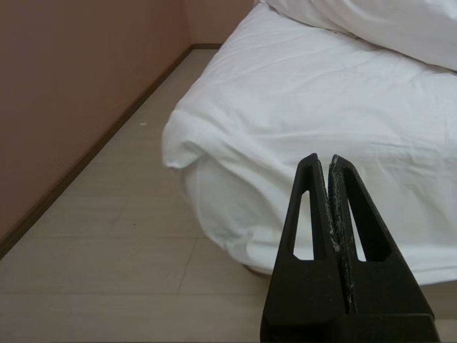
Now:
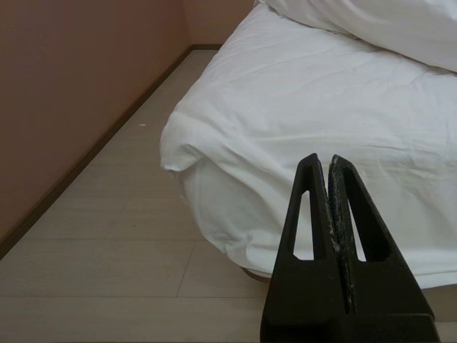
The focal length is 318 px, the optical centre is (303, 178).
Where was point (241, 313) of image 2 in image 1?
[241, 310]
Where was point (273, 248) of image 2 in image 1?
[274, 245]
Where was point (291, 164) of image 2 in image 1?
[290, 161]
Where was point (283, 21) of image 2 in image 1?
[283, 20]
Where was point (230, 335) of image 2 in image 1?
[230, 332]
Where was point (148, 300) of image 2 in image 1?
[149, 298]
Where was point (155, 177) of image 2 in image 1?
[156, 176]
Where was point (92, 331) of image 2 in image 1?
[93, 328]
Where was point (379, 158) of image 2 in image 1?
[378, 155]
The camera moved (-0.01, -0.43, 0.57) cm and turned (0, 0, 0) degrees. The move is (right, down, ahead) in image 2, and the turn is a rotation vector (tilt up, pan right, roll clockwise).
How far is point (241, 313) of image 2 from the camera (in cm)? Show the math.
Same point in image 1: (241, 310)
Lens distortion: small
Without the rotation = (241, 310) rotated by (0, 0, 0) degrees = (241, 310)
Parallax in y = 310 - 313 = -3 px, too small to triangulate
Estimated depth ≈ 79.7 cm
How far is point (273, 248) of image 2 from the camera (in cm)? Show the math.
Same point in image 1: (274, 245)
Lens distortion: small
Without the rotation = (274, 245) rotated by (0, 0, 0) degrees = (274, 245)
Parallax in y = 245 - 248 = -3 px, too small to triangulate
Estimated depth ≈ 52.0 cm
